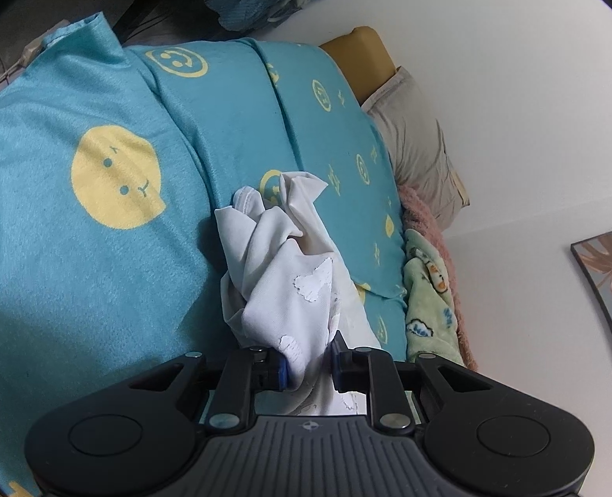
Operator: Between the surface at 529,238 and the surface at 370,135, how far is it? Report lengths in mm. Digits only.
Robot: 967
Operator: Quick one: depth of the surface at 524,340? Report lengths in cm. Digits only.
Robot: 79.6
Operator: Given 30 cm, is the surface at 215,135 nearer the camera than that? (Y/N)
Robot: Y.
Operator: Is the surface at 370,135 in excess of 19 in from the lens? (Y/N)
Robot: Y.
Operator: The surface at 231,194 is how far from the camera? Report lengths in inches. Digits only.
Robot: 8.7
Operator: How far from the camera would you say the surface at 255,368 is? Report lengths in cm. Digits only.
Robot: 9.5
